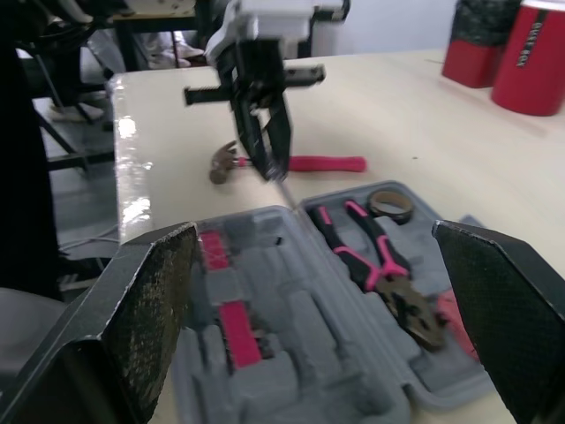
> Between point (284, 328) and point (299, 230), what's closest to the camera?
point (284, 328)
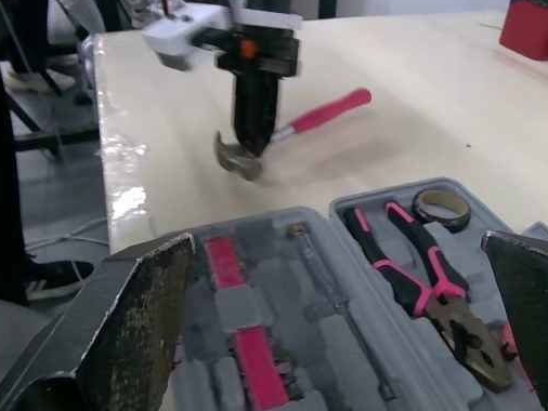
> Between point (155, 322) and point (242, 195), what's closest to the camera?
point (155, 322)
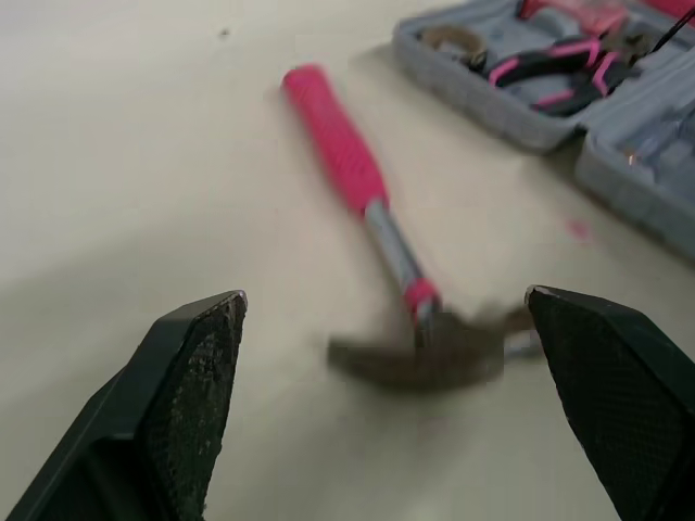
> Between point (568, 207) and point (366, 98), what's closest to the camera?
point (568, 207)
